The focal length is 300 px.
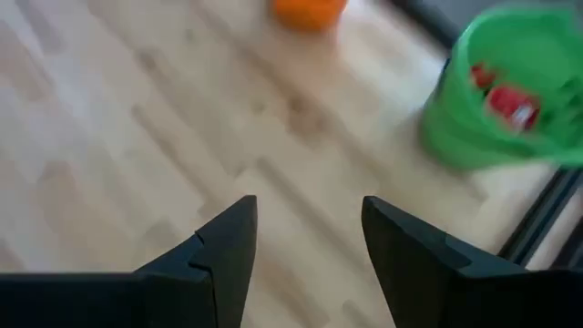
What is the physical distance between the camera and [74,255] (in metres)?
0.315

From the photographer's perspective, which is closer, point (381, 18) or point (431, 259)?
point (431, 259)

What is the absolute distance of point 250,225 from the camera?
0.309 ft

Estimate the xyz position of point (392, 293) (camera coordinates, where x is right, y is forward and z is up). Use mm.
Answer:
(29, 84, -38)

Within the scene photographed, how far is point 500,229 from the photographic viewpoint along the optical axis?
0.368m

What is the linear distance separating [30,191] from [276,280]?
293 mm

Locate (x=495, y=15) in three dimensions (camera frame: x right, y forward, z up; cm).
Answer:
(20.6, 29.5, 14.6)

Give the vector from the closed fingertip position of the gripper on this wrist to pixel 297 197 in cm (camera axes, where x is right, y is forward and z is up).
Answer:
(-0.2, 24.9, -2.4)

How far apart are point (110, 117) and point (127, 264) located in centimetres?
17.9

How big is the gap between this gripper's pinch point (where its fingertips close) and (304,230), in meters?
0.245

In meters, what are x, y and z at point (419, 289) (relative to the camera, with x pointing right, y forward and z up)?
(0.031, 0.070, -0.030)

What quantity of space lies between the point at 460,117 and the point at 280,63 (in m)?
0.240

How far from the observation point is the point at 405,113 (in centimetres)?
40.7

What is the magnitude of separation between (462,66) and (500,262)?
0.262 metres

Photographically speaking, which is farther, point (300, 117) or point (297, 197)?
point (300, 117)

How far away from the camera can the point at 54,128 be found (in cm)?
35.6

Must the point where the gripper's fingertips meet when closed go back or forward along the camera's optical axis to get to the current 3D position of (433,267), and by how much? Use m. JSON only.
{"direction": "back", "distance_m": 0.045}

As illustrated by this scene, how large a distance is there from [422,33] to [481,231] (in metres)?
0.300

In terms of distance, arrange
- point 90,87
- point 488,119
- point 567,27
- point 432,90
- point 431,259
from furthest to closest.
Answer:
point 432,90 → point 90,87 → point 567,27 → point 488,119 → point 431,259

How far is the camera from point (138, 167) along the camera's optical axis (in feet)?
1.152

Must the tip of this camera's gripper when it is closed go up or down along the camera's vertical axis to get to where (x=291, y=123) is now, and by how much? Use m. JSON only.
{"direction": "up", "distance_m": 0.068}

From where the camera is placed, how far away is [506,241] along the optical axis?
0.364 metres

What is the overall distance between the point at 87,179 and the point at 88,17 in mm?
237

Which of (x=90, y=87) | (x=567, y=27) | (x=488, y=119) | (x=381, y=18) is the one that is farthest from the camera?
(x=381, y=18)

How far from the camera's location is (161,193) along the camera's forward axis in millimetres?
344

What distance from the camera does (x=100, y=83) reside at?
381 millimetres

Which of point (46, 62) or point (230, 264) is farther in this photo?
point (46, 62)
